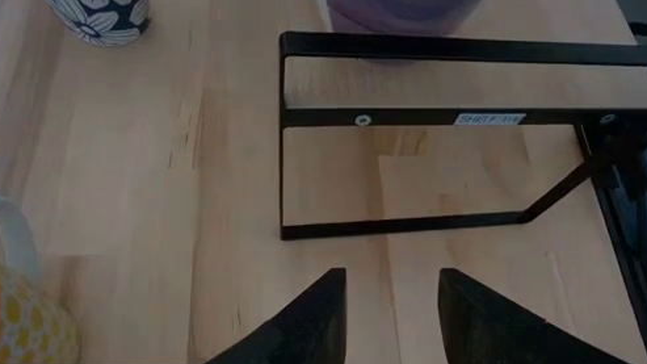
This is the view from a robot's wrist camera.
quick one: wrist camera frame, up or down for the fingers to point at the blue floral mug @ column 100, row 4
up

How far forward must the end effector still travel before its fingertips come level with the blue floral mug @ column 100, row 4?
approximately 23.9 cm

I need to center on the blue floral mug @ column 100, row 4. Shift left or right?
left

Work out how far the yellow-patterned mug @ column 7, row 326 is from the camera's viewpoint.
approximately 17.2 cm

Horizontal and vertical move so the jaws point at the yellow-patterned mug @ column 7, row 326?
left by 15.6 cm; down by 4.5 cm

